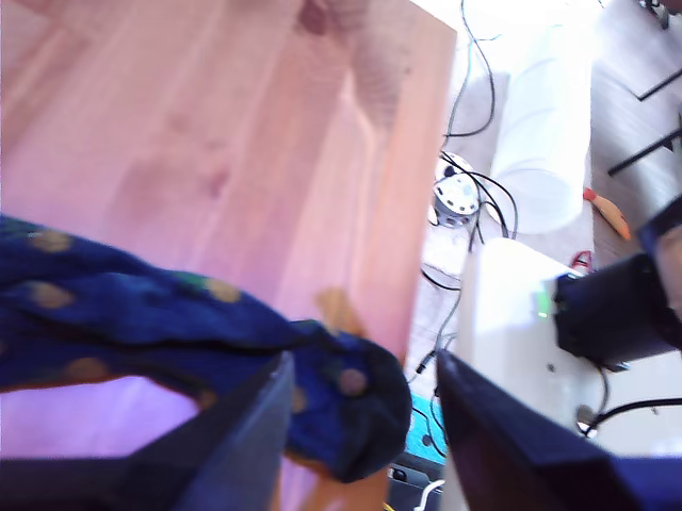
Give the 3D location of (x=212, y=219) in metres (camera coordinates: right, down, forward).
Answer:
(-0.073, -0.022, 0.259)

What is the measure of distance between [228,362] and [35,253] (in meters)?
0.088

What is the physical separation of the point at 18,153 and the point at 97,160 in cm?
3.3

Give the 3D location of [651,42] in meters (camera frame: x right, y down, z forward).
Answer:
(1.808, -1.309, 2.873)

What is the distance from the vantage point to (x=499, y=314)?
12.13 inches

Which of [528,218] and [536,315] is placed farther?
[528,218]

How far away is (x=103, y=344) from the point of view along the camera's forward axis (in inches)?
7.62

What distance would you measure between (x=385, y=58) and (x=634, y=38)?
311.0 cm

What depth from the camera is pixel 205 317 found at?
0.672ft

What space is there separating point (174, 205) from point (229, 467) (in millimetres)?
191

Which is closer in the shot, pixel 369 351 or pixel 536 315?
pixel 369 351

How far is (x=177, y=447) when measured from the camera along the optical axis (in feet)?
0.274

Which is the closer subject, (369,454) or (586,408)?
(369,454)

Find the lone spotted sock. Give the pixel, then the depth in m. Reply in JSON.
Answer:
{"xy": [161, 331], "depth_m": 0.194}

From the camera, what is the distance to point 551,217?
1591mm

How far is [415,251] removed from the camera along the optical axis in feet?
1.033

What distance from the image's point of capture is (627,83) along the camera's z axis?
253.5cm

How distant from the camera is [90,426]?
20.1 centimetres
